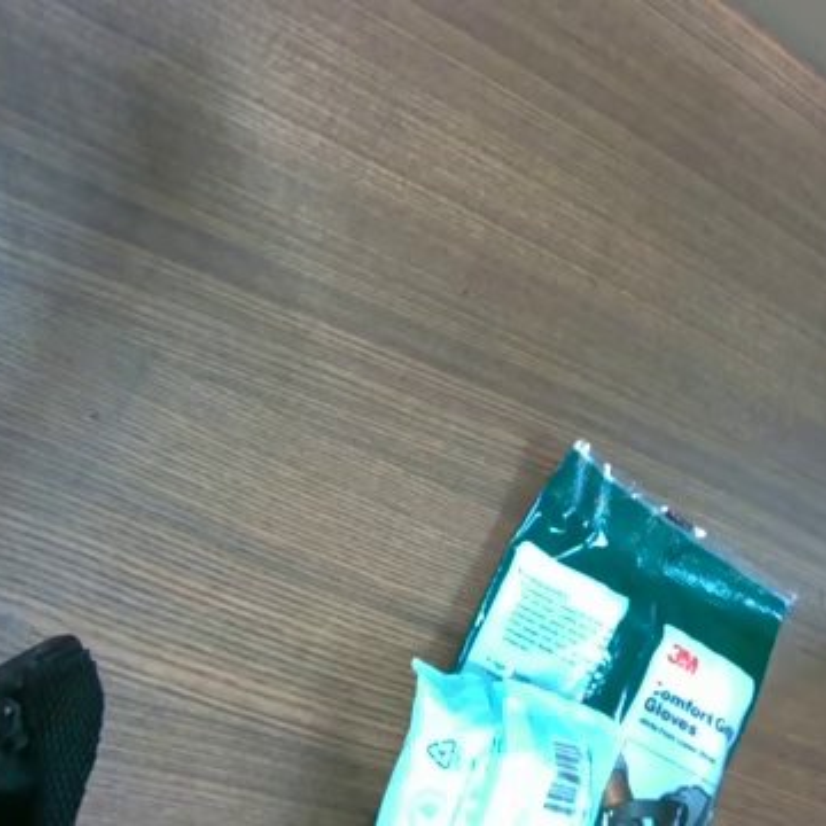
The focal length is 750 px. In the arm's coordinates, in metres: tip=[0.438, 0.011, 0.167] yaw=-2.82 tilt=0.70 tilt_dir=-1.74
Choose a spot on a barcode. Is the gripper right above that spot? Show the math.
Barcode: at (567, 753)
Where the gripper would land: (287, 581)
Error right in the image ≈ 0.096 m
Error up in the image ≈ -0.059 m
Image right, in the arm's axes = (cos(yaw), sin(yaw)) = (cos(-2.82), sin(-2.82)) = (-0.949, -0.316)
Image up, in the arm's axes = (-sin(yaw), cos(yaw)) = (0.316, -0.949)
Move = error right × image right + error up × image up = 0.096 × (-0.949, -0.316) + (-0.059) × (0.316, -0.949) = (-0.110, 0.026) m
Target = tip + move = (0.438, 0.011) + (-0.110, 0.026) = (0.328, 0.037) m
Distance to move = √((-0.110)² + 0.026²) = 0.113 m
Lined up (within 0.02 m)? 0.113 ≥ 0.02, so no
